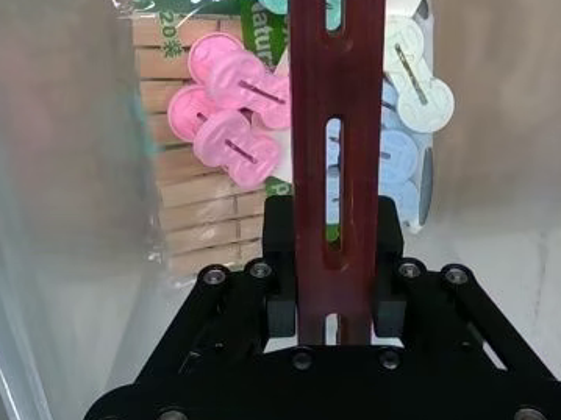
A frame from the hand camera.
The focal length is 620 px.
- Range to the point at [202, 409]?
- roughly 11.9 centimeters
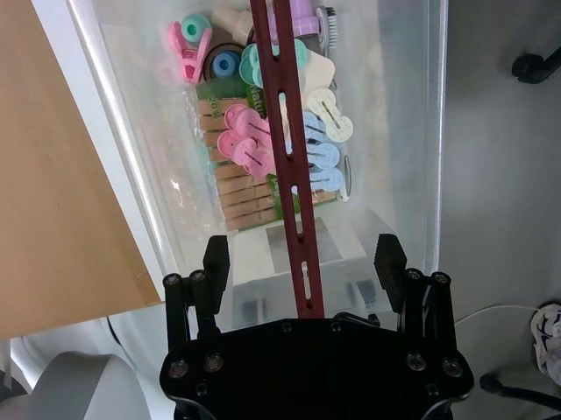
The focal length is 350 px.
- Range to the point at [25, 152]?
- roughly 37.8 centimeters
